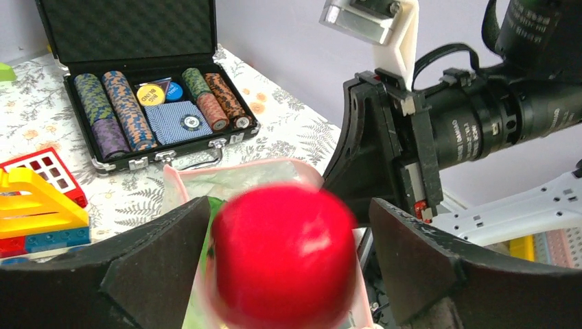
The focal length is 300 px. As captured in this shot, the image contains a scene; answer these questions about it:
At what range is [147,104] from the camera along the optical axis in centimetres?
55.0

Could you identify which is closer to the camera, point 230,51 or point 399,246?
point 399,246

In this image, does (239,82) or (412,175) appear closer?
(412,175)

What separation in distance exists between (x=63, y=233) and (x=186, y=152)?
0.220 metres

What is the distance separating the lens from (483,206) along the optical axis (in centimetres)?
42.1

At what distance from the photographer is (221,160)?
0.569 meters

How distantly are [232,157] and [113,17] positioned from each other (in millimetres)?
327

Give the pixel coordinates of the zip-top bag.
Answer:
[237,175]

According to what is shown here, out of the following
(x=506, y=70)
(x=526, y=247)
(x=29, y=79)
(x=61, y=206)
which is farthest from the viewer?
(x=526, y=247)

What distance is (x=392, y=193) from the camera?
20.2 centimetres

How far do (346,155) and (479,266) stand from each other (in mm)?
140

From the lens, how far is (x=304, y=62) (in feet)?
2.426

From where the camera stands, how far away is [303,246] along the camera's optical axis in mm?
107

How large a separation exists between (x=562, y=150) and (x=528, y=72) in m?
0.611

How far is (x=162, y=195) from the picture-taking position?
48.9 cm

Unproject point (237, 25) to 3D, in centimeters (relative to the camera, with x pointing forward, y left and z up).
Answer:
(75.8, 14.1, 36.9)

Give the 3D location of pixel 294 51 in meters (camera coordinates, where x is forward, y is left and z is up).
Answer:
(0.734, -0.004, 0.291)

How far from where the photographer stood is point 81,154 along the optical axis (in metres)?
0.476

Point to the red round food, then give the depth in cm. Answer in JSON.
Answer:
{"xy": [285, 253], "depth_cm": 10.6}
